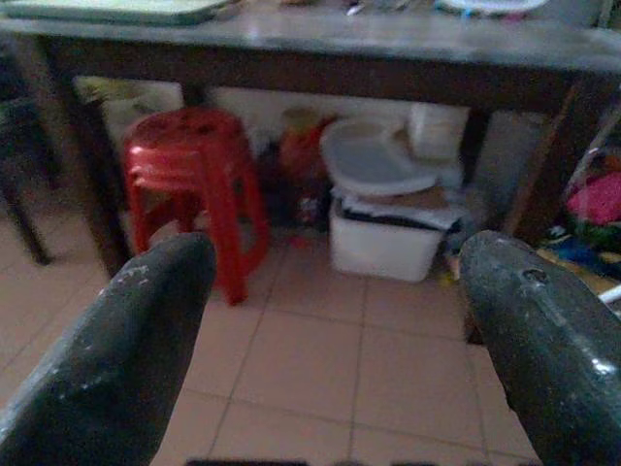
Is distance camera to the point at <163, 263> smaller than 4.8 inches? Yep.
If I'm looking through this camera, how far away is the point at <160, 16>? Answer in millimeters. Close to 675 millimeters.
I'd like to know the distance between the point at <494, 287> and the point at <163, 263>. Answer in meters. About 0.068 meters apart.
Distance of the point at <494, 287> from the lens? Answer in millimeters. Around 85 millimeters.
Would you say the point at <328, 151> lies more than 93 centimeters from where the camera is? Yep.
